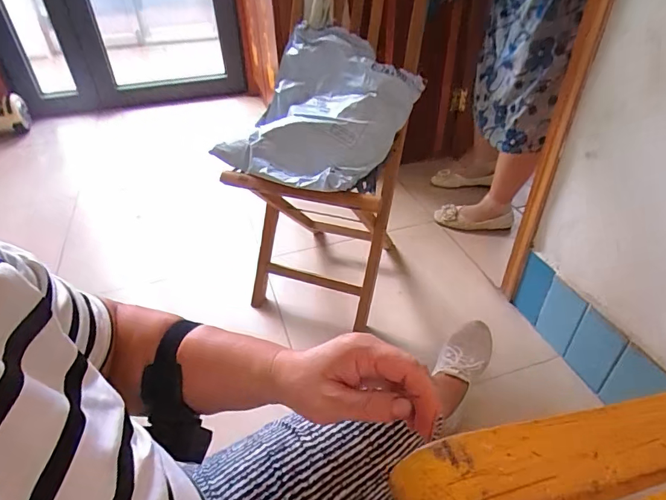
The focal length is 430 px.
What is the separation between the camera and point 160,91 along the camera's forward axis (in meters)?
2.116

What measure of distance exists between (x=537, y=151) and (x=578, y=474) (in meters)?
1.023

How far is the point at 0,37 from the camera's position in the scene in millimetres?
1747

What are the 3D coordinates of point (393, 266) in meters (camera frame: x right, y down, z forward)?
(0.170, 0.045, 1.206)

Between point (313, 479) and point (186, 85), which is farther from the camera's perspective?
point (186, 85)

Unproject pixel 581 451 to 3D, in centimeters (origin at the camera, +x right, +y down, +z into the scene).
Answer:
(15.8, 12.8, 27.1)

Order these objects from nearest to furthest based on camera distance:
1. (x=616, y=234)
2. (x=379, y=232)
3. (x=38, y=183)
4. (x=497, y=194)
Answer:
(x=616, y=234) < (x=379, y=232) < (x=497, y=194) < (x=38, y=183)

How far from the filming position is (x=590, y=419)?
0.955ft

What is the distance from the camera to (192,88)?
2178 mm

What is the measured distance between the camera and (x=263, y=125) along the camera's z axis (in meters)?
0.924

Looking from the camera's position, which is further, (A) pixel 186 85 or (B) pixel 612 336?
(A) pixel 186 85

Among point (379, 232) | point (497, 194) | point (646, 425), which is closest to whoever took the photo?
point (646, 425)

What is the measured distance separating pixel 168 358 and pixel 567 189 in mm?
852

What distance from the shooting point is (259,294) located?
1.149 m

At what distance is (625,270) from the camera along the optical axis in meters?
0.782

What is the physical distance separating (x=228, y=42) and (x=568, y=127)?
5.585 ft

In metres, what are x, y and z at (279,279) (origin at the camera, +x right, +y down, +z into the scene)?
(-0.138, 0.076, 1.093)

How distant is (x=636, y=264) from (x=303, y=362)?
712mm

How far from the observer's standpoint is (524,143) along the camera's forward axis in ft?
3.716

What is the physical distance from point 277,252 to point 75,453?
106.7 cm

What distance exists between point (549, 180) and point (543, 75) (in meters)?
0.295

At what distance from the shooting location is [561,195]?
0.908 metres

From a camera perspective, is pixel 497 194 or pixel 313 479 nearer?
pixel 313 479
